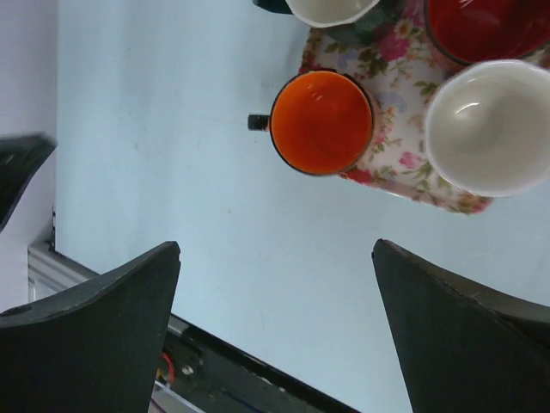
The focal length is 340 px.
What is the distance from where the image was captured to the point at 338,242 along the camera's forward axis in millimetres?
386

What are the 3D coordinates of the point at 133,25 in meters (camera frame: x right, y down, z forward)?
(-0.190, -0.239, 0.435)

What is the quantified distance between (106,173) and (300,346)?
1.254 ft

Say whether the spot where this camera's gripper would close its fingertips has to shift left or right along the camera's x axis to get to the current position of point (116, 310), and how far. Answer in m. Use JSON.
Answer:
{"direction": "left", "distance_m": 0.044}

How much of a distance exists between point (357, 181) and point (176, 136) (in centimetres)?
24.7

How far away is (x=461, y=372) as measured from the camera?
7.9 centimetres

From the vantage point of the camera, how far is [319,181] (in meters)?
0.379

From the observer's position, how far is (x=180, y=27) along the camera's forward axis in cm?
40.8

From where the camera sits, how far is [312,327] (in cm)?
42.4

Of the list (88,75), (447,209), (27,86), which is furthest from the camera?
(27,86)

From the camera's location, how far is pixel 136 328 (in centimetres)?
10.5

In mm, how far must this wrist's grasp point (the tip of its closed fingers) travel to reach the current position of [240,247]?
299

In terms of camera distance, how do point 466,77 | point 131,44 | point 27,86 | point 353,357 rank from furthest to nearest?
point 27,86 > point 131,44 > point 353,357 > point 466,77

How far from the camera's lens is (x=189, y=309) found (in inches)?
19.79

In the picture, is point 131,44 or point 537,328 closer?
point 537,328

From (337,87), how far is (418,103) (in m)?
0.084

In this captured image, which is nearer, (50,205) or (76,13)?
(76,13)

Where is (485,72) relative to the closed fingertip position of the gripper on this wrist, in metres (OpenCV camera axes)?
(0.130, -0.101, 0.056)

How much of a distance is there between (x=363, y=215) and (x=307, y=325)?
0.533ft

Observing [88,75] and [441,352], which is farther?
[88,75]

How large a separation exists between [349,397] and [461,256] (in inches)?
9.12

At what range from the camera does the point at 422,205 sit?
13.41 inches

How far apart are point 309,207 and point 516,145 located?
0.692ft

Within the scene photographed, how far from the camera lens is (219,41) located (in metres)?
0.392

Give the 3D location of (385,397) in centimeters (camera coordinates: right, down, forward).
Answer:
(12.9, 22.8, 40.3)

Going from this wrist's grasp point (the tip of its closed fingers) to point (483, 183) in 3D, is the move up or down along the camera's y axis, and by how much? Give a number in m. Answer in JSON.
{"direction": "up", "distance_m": 0.033}

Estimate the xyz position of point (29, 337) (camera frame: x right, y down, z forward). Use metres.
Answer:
(-0.046, 0.024, 0.061)
